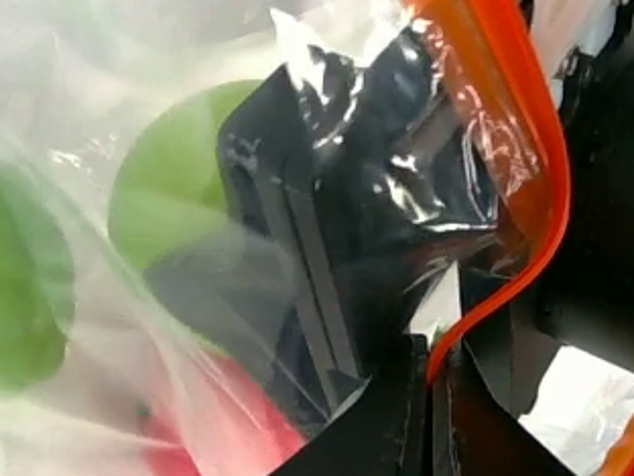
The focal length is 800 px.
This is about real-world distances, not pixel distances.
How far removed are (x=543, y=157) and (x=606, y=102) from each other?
32mm

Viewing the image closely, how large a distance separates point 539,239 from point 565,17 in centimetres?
3.5

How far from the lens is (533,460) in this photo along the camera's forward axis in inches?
3.42

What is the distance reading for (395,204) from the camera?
0.366ft

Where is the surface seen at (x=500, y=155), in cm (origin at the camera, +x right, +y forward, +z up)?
(2.6, 10.9, 1.2)

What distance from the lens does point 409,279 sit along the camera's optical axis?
0.389 feet

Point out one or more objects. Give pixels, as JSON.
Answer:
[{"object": "red ball", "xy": [220, 426]}]

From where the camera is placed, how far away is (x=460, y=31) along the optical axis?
10.4 cm

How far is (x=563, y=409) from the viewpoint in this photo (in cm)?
44.0

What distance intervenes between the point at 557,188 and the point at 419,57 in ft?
0.09

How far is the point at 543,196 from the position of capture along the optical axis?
0.11 metres

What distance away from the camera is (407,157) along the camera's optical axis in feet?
0.36

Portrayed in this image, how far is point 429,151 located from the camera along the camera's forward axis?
110 mm

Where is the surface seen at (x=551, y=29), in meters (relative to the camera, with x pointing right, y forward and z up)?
(0.036, 0.120, 0.032)
